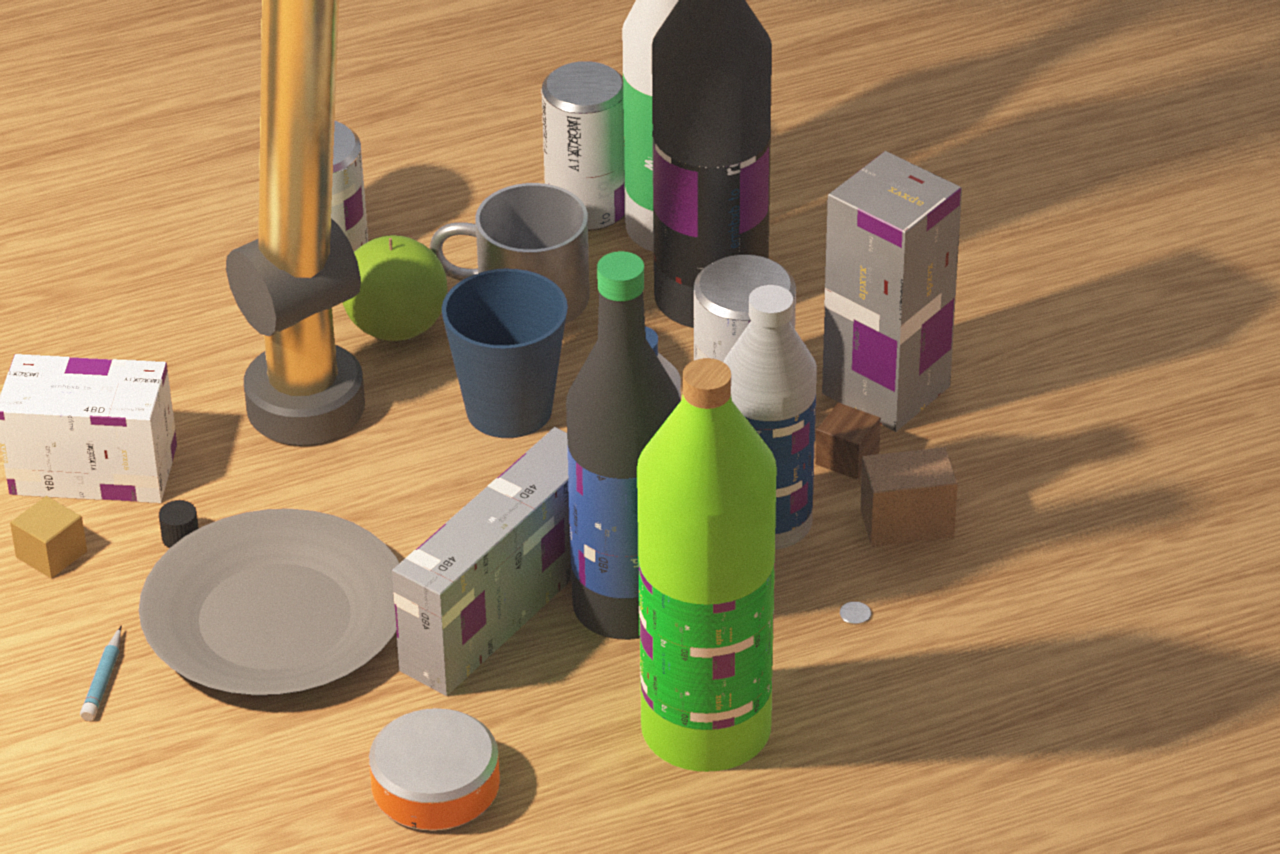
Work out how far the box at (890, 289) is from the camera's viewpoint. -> 2.60 metres
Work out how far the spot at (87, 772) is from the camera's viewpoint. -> 2.43 metres
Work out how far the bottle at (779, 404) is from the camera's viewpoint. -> 2.50 metres
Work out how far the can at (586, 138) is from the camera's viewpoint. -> 2.80 metres
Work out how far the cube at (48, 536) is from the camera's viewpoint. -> 2.55 metres
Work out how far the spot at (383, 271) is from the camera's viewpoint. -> 2.72 metres
